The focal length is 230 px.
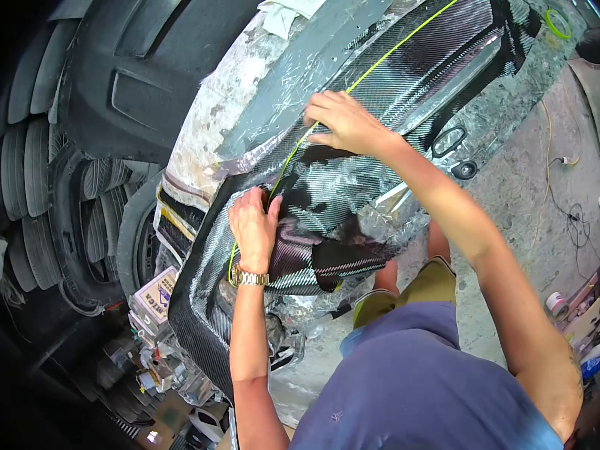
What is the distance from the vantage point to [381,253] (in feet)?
1.64

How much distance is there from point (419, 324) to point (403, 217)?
0.886 feet

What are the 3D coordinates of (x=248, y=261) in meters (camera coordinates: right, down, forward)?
(-0.087, 0.060, 0.376)

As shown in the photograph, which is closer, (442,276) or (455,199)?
(455,199)

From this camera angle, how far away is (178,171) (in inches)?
25.32

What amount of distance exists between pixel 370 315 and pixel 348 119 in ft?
2.00

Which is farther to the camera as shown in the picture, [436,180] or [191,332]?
[191,332]

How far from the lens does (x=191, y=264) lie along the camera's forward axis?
1.605ft

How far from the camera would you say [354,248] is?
20.00 inches

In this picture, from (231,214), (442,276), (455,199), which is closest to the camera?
(455,199)

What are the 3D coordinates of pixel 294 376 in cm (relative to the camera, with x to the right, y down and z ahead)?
(-9.6, 144.1, 186.6)

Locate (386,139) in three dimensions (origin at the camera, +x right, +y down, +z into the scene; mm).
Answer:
(124, -128, 306)

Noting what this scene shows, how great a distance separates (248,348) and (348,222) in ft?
1.10

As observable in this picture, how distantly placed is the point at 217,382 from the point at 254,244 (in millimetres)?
423

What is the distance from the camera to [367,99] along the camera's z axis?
35.4 centimetres

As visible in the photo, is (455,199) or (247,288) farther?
(247,288)

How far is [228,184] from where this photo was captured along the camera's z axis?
0.43 m

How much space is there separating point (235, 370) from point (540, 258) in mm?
1795

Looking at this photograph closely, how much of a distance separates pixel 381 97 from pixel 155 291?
85.2 centimetres

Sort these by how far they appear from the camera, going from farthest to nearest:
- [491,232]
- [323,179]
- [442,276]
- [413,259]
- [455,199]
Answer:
[413,259] > [442,276] > [323,179] > [455,199] > [491,232]

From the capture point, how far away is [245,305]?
0.36 metres

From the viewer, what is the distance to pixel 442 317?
462 millimetres

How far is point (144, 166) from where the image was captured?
141.4 centimetres
